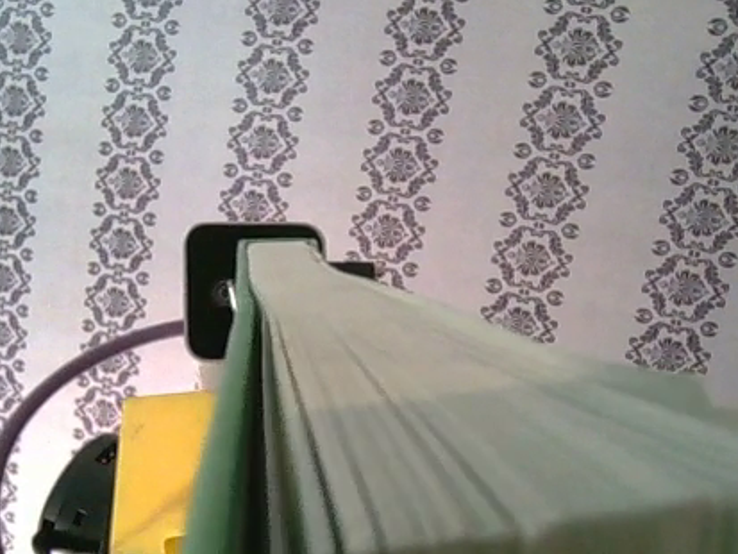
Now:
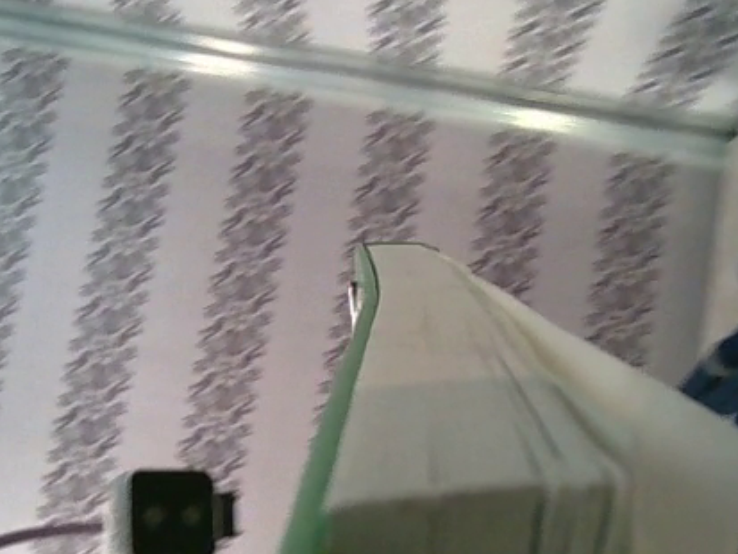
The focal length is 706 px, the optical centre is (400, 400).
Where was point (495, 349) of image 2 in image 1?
moved
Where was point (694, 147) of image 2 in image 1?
out of view
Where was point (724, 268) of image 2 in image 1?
out of view
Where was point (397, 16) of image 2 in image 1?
out of view
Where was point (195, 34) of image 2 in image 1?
out of view
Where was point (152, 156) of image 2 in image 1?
out of view
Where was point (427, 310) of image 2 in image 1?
moved
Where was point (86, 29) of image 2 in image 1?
out of view
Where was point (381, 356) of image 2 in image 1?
moved
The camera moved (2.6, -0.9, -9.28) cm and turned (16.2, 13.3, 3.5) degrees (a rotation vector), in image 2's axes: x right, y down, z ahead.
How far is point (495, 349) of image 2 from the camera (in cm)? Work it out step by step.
Match in image 1: it moved, so can't triangulate
Depth ~ 7.3 cm
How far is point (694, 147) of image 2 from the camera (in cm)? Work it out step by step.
Match in image 1: out of view, so can't triangulate
Depth ~ 75.3 cm
